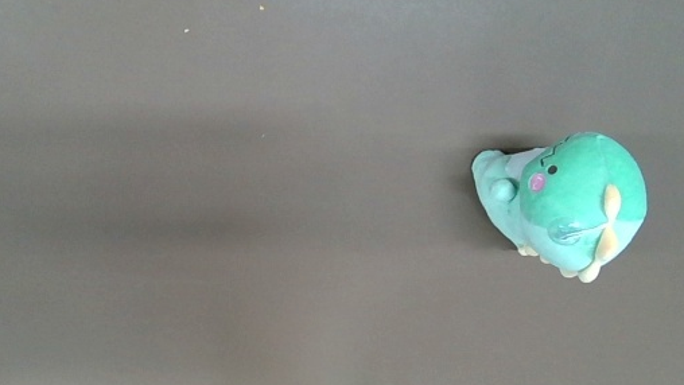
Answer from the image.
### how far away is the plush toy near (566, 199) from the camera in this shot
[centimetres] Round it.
It's roughly 44 centimetres from the lens.

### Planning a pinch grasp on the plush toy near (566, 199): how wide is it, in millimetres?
Roughly 154 millimetres.

